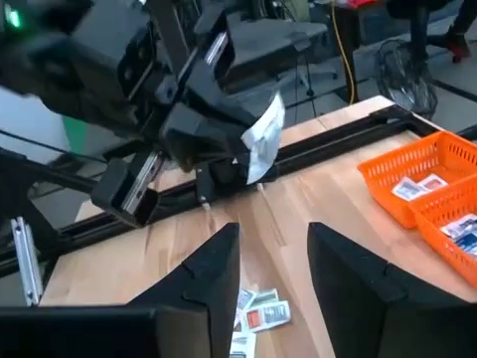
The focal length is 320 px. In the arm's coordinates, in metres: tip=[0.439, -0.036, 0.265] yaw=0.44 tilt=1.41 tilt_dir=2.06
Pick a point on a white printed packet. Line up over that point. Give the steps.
White printed packet: pixel (407, 190)
Where the gripper would land: below the picture
Error right in the picture ~ 0.159 m
Error up in the picture ~ 0.319 m
Picture right, in the arm's axes = (cos(yaw), sin(yaw)) = (cos(0.44), sin(0.44)) = (0.905, 0.426)
Picture up, in the arm's axes = (-sin(yaw), cos(yaw)) = (-0.426, 0.905)
Move = error right * picture right + error up * picture up = 0.159 * (0.905, 0.426) + 0.319 * (-0.426, 0.905) = (0.008, 0.356) m
New position = tip + move = (0.439, -0.036) + (0.008, 0.356) = (0.447, 0.320) m
Distance to move = sqrt(0.008**2 + 0.356**2) = 0.356 m
Lined up before the move (within 0.02 m)? 0.356 >= 0.02, so no
